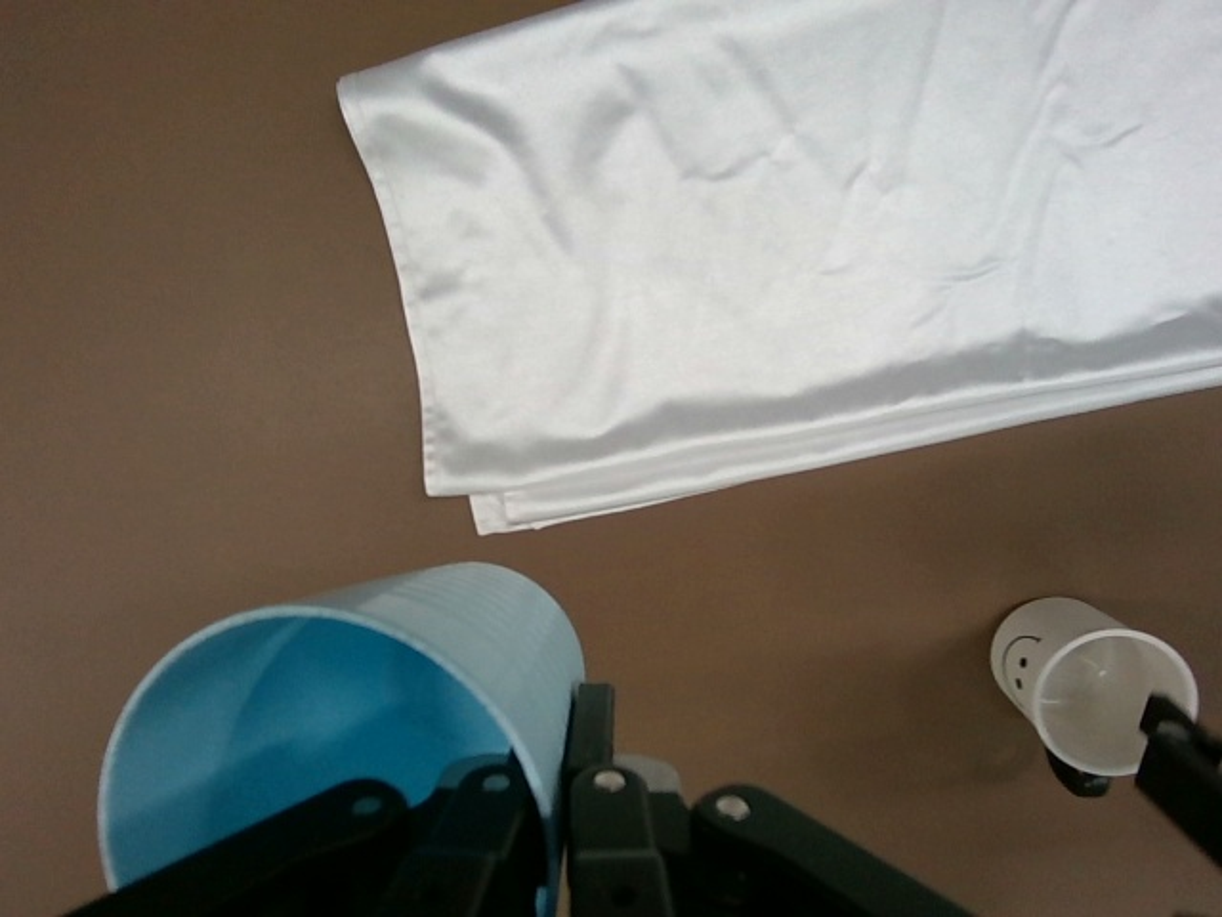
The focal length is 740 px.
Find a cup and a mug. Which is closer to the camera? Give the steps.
Cup: pixel (323, 719), depth ~ 17.5 cm
Mug: pixel (1095, 692), depth ~ 52.5 cm
Comparison: 17.5 < 52.5
Closer to the camera: cup
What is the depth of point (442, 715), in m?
0.197
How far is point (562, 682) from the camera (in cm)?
15.8
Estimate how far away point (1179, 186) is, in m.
0.484
